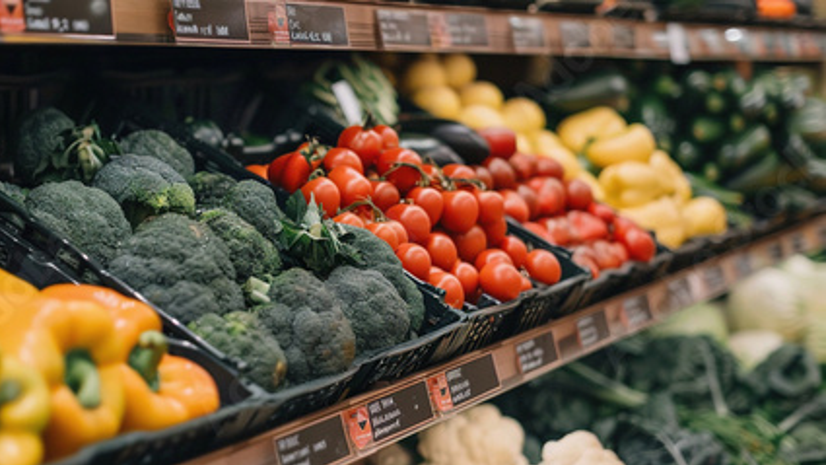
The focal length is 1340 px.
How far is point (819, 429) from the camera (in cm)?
195.3
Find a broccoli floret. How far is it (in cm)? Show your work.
Location: (179, 267)
Endpoints: (125, 240), (243, 302)
Span in the image = sqrt((243 - 125)**2 + (302 - 240)**2) = 133 px
Physical span ~ 10.9 cm
Distance from the camera = focal length * physical span / span in the image = 1340 * 10.9 / 133 = 109.8 cm
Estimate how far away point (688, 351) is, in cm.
201.3
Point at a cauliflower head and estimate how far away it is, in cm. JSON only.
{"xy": [471, 458], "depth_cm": 152.5}
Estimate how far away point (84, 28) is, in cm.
106.0
